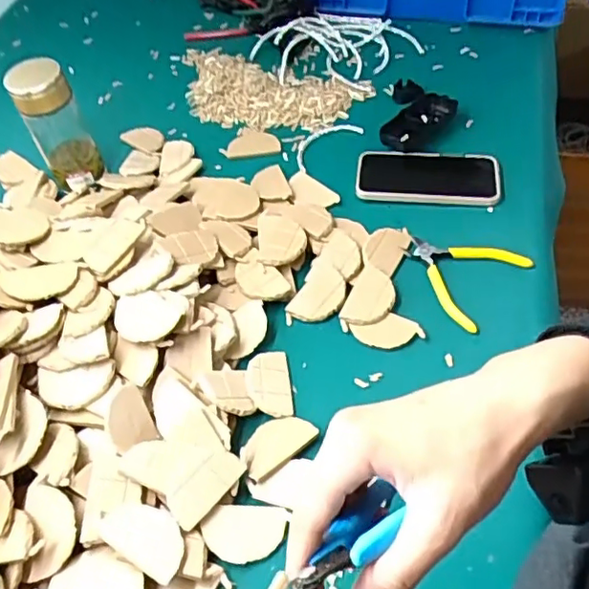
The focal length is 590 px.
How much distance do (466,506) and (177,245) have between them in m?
0.437

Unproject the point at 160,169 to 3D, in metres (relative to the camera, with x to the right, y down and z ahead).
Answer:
(-0.171, -0.159, 0.755)

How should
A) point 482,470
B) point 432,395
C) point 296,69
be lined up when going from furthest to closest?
point 296,69 > point 432,395 > point 482,470

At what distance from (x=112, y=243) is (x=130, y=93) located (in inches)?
15.15

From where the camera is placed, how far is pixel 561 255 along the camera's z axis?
1.244 metres

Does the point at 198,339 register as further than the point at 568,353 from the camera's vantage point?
Yes

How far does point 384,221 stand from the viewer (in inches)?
27.04

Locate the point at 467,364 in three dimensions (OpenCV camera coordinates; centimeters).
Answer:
(16.3, 6.7, 56.3)

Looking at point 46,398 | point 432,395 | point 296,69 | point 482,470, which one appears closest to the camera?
point 482,470

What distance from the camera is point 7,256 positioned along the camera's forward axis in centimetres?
57.0

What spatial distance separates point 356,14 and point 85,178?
48.7 cm

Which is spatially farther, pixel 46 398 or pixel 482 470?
pixel 46 398

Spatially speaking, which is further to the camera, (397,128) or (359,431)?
(397,128)

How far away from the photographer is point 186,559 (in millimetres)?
452

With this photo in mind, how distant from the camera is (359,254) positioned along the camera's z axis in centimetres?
63.1

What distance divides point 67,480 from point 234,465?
0.134 m

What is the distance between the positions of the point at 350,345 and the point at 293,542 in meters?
0.336

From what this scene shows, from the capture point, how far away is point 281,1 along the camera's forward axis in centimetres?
89.9

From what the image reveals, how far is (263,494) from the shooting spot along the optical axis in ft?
1.620

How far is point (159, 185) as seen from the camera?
732 mm

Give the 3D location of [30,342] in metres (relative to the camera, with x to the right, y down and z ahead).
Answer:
(-0.232, 0.042, 0.516)

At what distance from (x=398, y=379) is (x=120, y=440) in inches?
10.07

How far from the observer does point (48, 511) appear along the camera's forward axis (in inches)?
17.95
